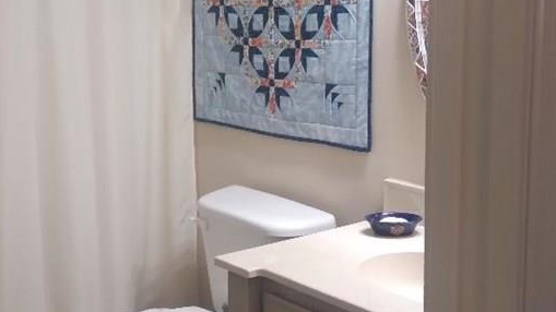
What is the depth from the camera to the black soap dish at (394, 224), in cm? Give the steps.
Edge pixels: (367, 222), (422, 222)
Actual size parallel to the image plane ≈ 12.4 cm
Size in pixels = 422 - 367 = 55 px
Focal length ≈ 790 px
Distance = focal length · actual size / size in pixels = 790 · 12.4 / 55 = 178.1 cm
